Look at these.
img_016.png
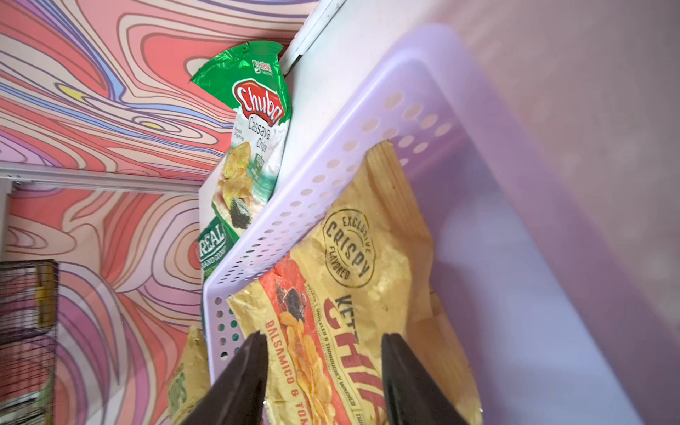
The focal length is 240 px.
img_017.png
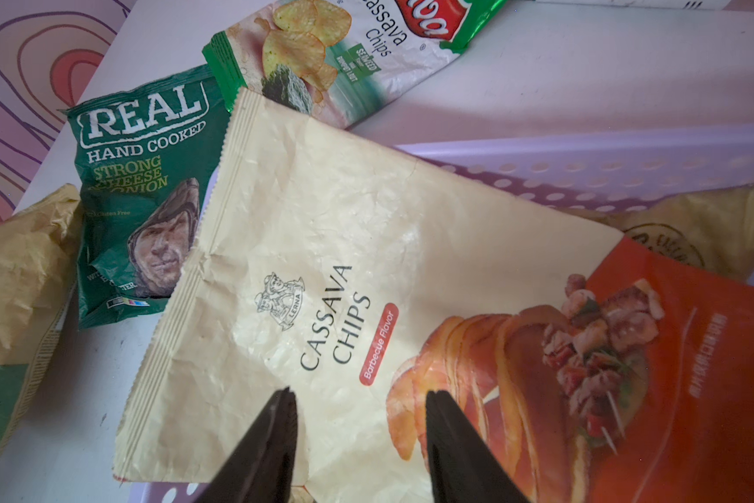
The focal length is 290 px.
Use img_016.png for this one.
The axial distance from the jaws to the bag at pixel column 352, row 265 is 0.055 m.
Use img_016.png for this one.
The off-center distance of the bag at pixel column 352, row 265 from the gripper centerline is 0.013 m right.
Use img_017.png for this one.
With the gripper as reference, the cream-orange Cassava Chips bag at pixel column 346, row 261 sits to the left.
